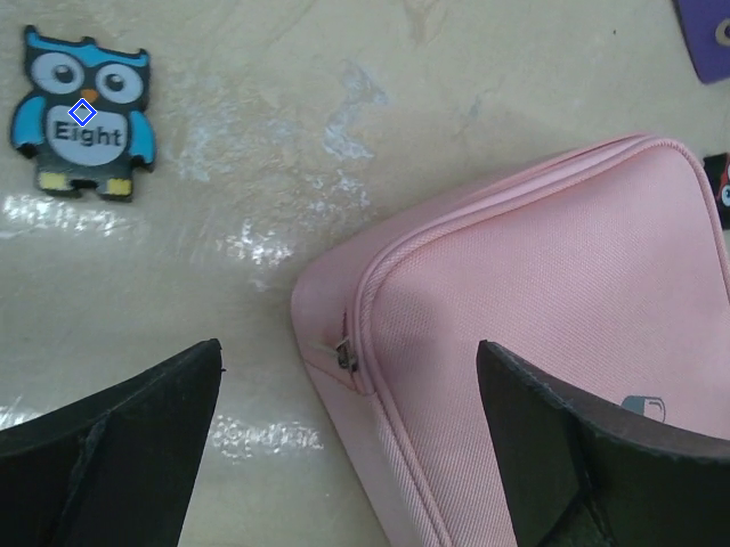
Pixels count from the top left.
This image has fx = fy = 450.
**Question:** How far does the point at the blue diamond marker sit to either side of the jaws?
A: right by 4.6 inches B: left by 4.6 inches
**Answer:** B

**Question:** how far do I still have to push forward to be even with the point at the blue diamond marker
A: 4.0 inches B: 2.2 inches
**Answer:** A

